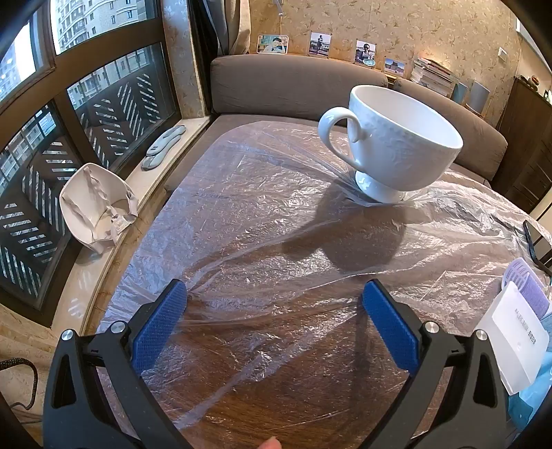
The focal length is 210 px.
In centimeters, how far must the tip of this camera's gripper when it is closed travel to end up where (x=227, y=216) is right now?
5.5

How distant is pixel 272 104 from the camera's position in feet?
3.10

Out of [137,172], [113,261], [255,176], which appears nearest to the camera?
[255,176]

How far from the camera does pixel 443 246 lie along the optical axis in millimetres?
126

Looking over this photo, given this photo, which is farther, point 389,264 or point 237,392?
point 389,264

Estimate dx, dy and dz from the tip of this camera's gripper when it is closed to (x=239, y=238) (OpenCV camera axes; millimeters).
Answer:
(-22, -27, 4)

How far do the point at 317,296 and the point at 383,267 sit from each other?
1.89 inches

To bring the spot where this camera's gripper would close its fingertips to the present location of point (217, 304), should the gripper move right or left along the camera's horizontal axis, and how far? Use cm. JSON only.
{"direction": "left", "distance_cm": 3.1}

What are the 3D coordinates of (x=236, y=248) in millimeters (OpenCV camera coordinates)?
(-23, 13, 131)

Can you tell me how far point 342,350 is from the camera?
9.4cm

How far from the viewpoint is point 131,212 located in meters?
0.74

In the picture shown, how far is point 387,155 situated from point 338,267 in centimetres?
7.2

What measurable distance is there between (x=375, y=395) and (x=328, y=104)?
3.554ft

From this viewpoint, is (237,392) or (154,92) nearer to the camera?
(237,392)

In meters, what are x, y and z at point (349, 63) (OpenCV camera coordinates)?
(0.415, -0.901, 0.860)

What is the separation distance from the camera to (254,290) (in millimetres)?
115

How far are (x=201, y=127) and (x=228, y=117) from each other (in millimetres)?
157

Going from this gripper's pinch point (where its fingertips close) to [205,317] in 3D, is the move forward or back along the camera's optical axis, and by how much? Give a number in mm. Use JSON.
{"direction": "back", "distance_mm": 25}

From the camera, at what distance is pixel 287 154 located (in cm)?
18.3

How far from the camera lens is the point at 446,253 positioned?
0.12m

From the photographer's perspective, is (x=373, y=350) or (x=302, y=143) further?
(x=302, y=143)

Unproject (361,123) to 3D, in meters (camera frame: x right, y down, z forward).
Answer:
(0.051, -0.060, 0.106)

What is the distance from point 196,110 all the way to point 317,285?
125.8 cm

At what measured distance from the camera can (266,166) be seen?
17.5cm

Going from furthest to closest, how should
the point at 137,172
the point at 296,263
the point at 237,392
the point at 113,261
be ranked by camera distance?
1. the point at 137,172
2. the point at 113,261
3. the point at 296,263
4. the point at 237,392

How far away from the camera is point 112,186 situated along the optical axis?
0.70 m
